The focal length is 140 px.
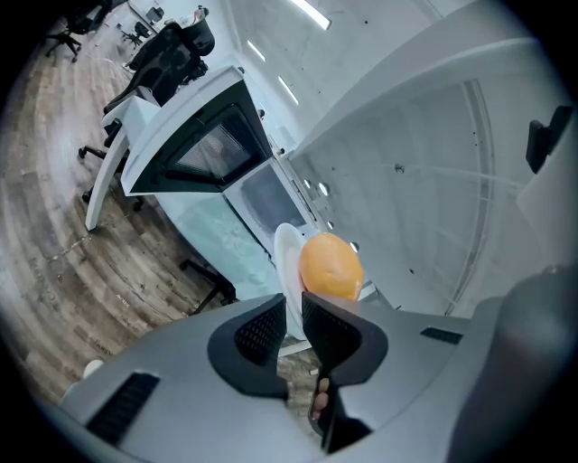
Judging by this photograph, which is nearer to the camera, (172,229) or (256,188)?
(256,188)

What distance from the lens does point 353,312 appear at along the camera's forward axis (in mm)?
70

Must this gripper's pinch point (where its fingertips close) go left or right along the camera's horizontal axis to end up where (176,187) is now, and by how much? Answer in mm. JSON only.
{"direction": "left", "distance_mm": 255}

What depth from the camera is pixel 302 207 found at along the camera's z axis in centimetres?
54.6

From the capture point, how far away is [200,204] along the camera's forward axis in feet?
1.14

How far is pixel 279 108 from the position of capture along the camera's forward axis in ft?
13.05

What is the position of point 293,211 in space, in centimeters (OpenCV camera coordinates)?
(1.6, -7.3, 55.6)

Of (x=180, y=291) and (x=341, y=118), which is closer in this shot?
(x=180, y=291)

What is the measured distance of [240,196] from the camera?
516 mm

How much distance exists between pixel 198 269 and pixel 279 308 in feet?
3.72

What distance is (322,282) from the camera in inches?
5.18

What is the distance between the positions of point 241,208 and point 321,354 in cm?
53.5

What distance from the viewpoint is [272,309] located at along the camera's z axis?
0.289ft

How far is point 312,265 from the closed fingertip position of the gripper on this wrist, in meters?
0.04

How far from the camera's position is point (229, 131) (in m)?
0.20

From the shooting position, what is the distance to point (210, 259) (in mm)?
387

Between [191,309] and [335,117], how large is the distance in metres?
2.79

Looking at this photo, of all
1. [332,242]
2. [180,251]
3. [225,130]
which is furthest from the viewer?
[180,251]

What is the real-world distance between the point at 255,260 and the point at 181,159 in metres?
0.38

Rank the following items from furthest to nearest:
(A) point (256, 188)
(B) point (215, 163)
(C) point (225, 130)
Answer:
1. (A) point (256, 188)
2. (B) point (215, 163)
3. (C) point (225, 130)

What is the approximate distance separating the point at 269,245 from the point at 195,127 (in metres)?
0.51

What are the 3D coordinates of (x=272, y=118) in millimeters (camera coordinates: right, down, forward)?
(-671, -4156, 4264)

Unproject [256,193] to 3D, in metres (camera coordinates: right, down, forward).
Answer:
(-0.132, -0.138, 0.522)

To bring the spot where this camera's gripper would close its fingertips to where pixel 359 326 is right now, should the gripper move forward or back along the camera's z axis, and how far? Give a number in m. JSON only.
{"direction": "back", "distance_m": 0.054}

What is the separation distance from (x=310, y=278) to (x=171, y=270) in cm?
111.4

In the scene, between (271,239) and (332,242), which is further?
(271,239)

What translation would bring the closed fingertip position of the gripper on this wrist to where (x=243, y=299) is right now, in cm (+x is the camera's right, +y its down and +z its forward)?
(-17.7, 20.4, 33.6)
